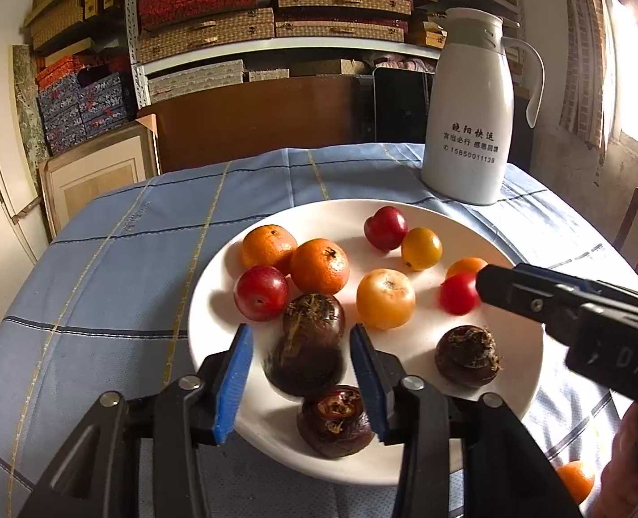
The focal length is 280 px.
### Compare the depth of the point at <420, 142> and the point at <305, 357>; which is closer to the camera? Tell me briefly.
It's the point at <305, 357>.

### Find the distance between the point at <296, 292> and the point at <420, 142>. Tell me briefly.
Roughly 107.8 cm.

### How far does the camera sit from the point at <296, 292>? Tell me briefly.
Its depth is about 20.0 cm.

